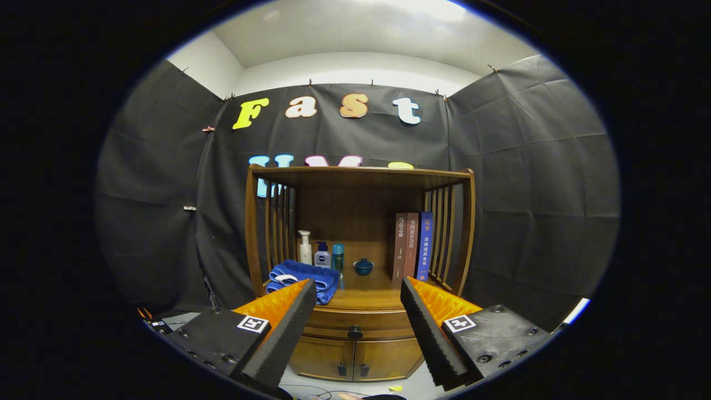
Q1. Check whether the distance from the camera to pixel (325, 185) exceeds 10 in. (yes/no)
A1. yes

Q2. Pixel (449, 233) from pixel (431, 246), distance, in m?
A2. roughly 0.104 m

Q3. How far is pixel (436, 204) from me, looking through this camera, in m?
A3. roughly 0.605 m

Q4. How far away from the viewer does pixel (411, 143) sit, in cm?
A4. roughly 116.4 cm

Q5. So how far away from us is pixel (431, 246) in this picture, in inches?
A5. roughly 22.1 in

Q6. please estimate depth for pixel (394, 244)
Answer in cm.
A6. roughly 57.8 cm

